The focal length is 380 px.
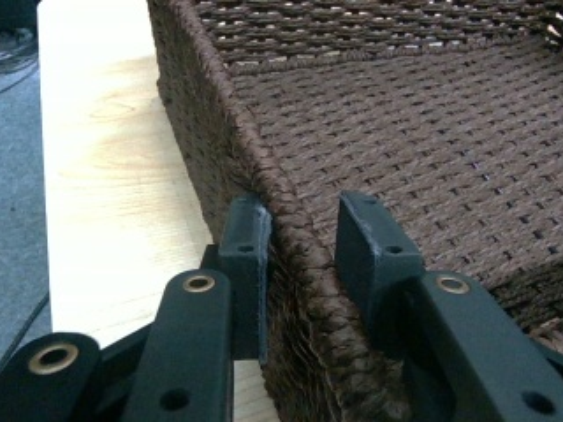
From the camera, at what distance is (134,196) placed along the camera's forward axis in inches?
9.04

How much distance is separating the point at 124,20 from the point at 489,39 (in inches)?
13.34

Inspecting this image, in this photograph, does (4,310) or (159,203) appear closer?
(159,203)

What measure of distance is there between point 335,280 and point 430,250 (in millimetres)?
149

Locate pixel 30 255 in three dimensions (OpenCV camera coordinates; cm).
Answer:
(-56.9, 10.2, 84.1)

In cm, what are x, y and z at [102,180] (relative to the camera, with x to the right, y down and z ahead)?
(-11.2, -1.9, 23.4)

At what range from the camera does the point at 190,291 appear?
0.070m

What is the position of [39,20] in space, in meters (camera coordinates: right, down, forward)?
(-0.213, -0.168, 0.327)

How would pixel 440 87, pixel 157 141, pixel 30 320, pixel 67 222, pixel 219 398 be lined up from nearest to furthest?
pixel 219 398
pixel 67 222
pixel 157 141
pixel 440 87
pixel 30 320

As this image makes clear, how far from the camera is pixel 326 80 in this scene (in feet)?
0.975

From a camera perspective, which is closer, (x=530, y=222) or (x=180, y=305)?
(x=180, y=305)

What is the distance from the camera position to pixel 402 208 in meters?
0.235

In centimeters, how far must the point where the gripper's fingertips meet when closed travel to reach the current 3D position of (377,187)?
14.1

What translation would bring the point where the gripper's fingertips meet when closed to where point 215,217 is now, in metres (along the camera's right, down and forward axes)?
(-0.039, -0.004, 0.079)

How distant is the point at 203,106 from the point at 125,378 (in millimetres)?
133

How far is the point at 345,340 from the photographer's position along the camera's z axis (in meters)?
0.078

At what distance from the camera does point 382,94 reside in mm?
297

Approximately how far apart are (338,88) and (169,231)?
0.168 metres

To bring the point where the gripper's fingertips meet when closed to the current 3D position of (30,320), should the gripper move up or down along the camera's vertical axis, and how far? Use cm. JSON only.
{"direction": "down", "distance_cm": 21.9}

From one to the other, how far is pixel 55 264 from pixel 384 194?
0.632 feet

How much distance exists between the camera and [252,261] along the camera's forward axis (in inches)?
3.09

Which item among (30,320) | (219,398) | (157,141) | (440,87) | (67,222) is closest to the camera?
(219,398)

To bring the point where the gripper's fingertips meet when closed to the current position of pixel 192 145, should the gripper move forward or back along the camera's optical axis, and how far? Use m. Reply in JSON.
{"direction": "forward", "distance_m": 0.098}

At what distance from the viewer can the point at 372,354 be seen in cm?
7.7

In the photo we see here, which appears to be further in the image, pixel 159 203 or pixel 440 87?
pixel 440 87

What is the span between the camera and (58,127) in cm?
25.7

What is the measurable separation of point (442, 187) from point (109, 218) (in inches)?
8.13
